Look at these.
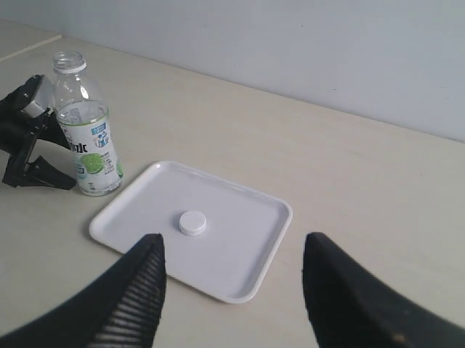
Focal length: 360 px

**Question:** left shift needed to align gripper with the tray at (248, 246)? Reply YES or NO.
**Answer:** NO

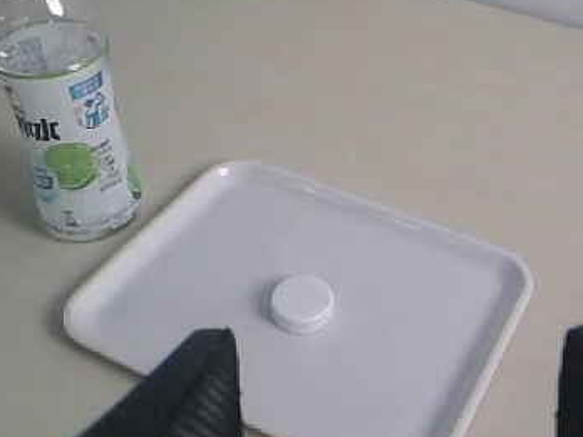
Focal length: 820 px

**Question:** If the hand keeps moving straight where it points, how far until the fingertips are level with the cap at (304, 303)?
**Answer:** 0.36 m

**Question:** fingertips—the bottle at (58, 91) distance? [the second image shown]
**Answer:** 0.42 m

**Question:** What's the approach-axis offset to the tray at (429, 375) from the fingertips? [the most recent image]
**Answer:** 0.33 m

